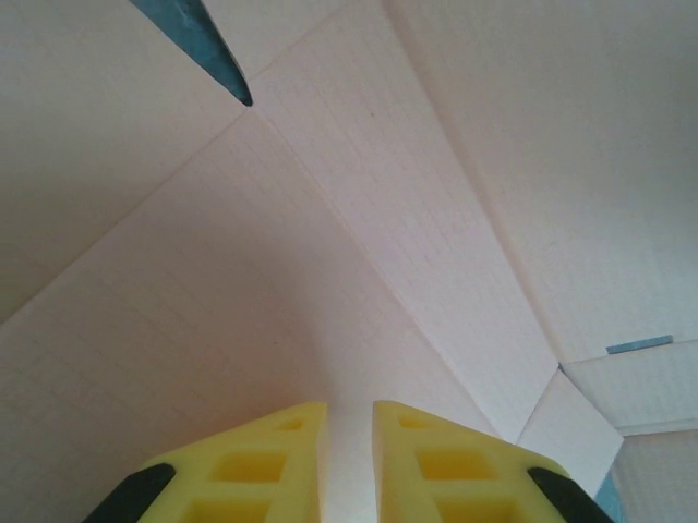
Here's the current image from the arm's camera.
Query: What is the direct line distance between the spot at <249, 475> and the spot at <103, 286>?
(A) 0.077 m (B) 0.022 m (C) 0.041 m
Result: C
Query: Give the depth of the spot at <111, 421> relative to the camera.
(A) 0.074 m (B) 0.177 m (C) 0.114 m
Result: A
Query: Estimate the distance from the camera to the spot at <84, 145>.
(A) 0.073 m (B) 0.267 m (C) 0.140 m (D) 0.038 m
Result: A
